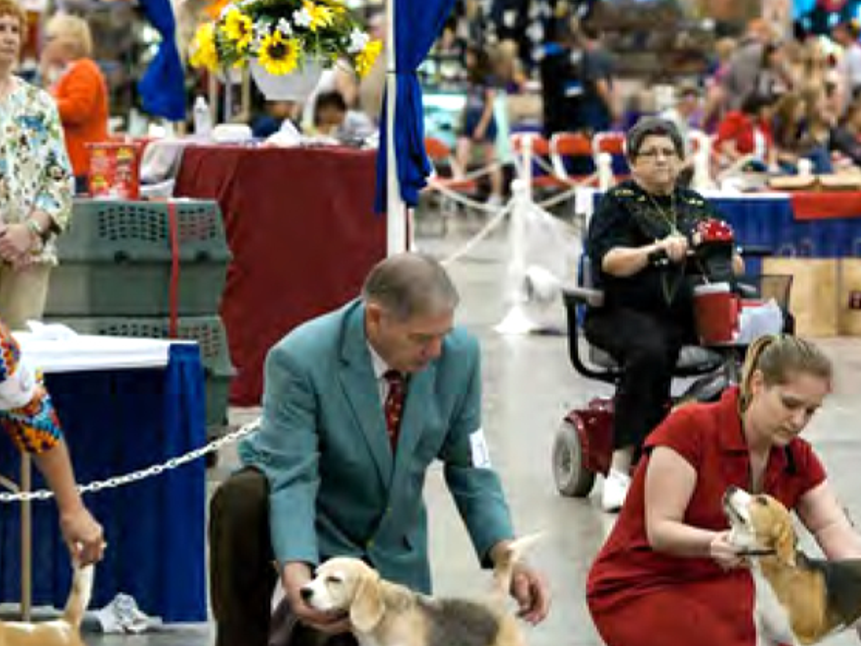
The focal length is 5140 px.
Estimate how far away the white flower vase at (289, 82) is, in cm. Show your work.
Edge pixels: (252, 78), (326, 71)
Actual size ≈ 26.5 cm
Apparent size = √((326 − 252)² + (78 − 71)²) = 74 px
Distance from the camera = focal length × actual size ÷ apparent size = 5140 × 26.5 ÷ 74 = 1840.7 cm
